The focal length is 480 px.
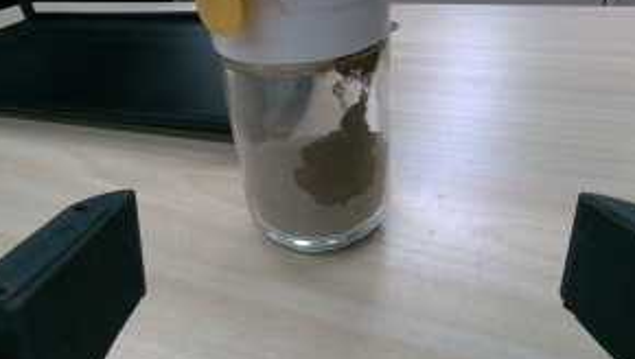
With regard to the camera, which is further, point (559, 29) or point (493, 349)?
point (559, 29)

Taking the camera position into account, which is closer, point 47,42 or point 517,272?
point 517,272

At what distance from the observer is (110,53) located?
0.394 meters

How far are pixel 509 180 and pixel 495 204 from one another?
0.064ft

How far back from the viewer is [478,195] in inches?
8.08

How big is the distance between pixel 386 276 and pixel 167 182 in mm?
120

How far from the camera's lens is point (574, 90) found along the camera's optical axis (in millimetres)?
284

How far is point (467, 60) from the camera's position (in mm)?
336

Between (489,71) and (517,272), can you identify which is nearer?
(517,272)

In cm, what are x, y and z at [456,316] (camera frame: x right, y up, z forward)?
(4.5, -4.4, 15.4)

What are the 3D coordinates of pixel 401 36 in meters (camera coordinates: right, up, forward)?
(0.069, 0.118, 0.393)

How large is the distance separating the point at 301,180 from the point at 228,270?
0.163 feet

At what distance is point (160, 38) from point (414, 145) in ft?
0.908

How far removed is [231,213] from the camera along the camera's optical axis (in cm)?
20.8

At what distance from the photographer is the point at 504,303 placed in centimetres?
15.7

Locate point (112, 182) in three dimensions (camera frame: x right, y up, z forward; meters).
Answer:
(-0.103, -0.002, 0.236)

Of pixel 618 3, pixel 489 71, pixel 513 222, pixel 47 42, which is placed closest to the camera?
pixel 513 222

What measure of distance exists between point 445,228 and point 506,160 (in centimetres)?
6.0

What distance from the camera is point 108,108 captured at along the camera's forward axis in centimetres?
28.6

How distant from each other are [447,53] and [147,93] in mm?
215

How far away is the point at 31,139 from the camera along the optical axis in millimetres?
288

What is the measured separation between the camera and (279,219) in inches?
6.73

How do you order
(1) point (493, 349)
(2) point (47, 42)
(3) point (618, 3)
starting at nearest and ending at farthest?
(1) point (493, 349)
(2) point (47, 42)
(3) point (618, 3)
